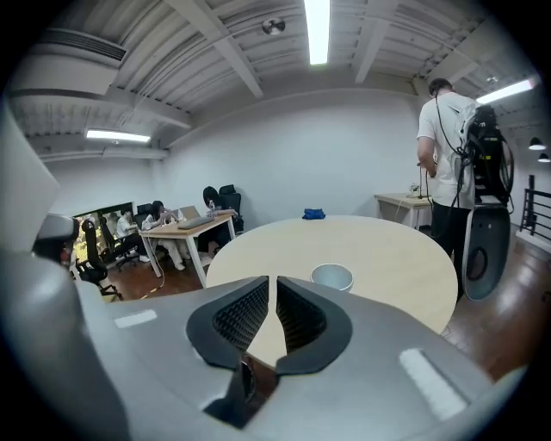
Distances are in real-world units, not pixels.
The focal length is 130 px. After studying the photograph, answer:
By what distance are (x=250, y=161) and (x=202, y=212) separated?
1445mm

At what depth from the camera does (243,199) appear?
218.5 cm

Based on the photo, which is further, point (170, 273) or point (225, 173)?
point (225, 173)

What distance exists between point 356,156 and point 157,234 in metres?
2.686

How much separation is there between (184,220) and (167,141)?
2.364 m

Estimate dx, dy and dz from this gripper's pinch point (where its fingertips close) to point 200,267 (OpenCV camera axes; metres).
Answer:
(-0.729, 0.426, 0.985)

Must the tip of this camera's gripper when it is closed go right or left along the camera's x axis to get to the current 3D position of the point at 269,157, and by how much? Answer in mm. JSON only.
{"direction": "left", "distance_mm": 114}

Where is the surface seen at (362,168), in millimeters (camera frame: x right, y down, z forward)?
(1210, -700, 1584)

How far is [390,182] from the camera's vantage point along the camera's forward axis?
4.910 feet

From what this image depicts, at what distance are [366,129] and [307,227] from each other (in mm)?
1852

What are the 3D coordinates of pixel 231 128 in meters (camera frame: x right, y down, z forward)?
(-0.779, -1.514, 1.887)

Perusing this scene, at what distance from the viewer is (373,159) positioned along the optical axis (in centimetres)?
150.2

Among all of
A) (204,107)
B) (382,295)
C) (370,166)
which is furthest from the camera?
(204,107)

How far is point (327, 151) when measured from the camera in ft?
5.436

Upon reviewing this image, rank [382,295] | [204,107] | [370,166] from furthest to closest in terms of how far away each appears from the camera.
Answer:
[204,107]
[370,166]
[382,295]

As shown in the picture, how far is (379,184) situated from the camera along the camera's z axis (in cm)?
156.0

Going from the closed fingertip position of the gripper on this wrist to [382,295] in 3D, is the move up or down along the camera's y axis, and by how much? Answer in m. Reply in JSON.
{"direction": "down", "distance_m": 0.108}

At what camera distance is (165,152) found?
7.658 feet

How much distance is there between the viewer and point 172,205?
266.6 cm

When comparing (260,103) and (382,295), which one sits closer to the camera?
(382,295)

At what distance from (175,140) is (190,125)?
1.937 ft

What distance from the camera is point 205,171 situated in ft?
7.278

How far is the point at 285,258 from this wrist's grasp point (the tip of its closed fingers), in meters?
0.329

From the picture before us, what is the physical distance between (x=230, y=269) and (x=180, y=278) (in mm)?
1700

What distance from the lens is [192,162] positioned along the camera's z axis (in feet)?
7.351

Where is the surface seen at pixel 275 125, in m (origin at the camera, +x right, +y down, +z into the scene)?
(-0.014, -1.401, 1.722)

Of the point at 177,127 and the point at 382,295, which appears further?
the point at 177,127
